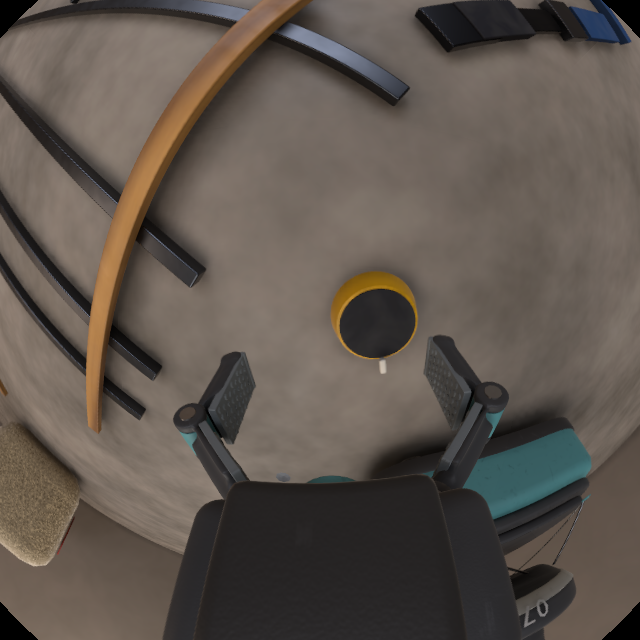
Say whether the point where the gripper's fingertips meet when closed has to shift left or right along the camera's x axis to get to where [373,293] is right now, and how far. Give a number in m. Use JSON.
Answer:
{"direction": "right", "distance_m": 0.033}

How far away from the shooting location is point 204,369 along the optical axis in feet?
0.896

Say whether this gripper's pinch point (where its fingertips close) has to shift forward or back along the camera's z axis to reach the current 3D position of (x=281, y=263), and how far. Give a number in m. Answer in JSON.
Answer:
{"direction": "forward", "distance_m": 0.081}

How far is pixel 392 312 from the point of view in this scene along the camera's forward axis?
0.671 ft

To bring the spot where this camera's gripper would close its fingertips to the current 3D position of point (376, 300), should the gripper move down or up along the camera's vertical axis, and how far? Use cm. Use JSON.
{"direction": "up", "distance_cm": 3.9}

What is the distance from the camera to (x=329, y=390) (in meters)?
0.279

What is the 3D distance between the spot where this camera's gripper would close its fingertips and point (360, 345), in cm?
9.0

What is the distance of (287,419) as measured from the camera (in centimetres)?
30.4

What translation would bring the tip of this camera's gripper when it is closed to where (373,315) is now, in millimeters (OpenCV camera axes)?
(34, -27, 72)

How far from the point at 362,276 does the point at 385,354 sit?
7.2cm

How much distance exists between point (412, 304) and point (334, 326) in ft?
0.228

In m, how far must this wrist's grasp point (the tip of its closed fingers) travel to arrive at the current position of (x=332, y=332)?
0.111

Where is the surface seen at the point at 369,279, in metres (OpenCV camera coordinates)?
(0.040, -0.033, 0.205)

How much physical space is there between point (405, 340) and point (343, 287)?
7.1 cm

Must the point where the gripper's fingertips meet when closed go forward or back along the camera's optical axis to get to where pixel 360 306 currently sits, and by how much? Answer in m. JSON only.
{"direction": "forward", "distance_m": 0.069}

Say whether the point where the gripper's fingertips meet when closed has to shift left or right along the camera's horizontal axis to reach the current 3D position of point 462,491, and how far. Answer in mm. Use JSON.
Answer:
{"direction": "right", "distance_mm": 23}

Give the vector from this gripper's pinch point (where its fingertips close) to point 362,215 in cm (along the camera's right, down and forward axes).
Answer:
(2.5, -10.8, 6.0)

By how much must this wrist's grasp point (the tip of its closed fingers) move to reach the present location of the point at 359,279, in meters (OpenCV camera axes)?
(0.023, -0.057, 0.076)

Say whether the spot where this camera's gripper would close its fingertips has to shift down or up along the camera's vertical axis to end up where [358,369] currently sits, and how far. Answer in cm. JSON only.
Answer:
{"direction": "down", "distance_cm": 2.9}

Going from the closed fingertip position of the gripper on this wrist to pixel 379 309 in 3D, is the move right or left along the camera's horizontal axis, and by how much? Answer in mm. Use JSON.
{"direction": "right", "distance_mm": 39}
